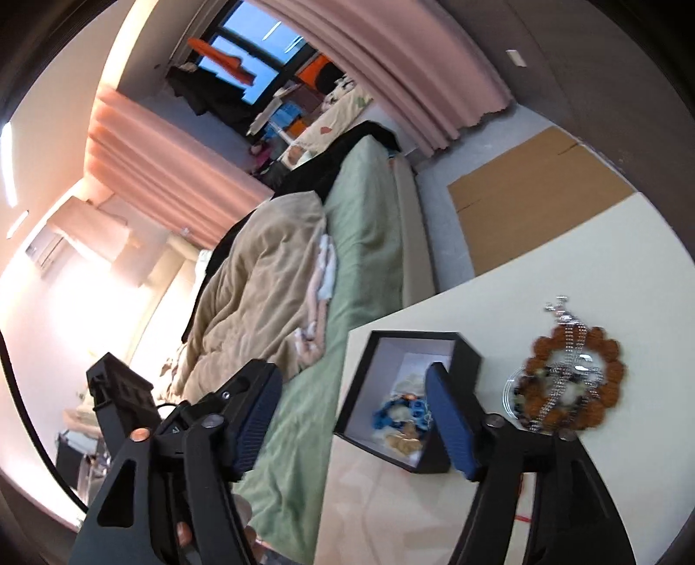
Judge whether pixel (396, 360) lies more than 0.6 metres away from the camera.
no

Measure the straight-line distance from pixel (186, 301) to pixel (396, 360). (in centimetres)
Straight line: 223.5 centimetres.

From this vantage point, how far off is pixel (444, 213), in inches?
43.6 inches, roughly.

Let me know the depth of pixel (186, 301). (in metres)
1.985 metres.

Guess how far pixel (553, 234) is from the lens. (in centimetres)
About 63.9 centimetres from the camera.

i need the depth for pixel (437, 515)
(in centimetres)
Depth: 16.6 centimetres.

